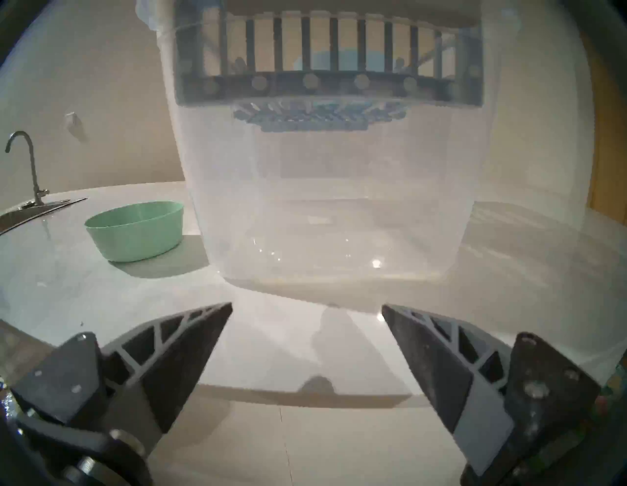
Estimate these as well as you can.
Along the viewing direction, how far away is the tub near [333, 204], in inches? 7.1 inches
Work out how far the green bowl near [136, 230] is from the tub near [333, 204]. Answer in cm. 20.3 centimetres
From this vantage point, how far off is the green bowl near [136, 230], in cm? 22.8 centimetres
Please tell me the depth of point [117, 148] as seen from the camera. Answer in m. 1.108 metres
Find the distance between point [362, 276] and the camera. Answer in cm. 21.3 centimetres
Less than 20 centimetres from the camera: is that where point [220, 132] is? yes
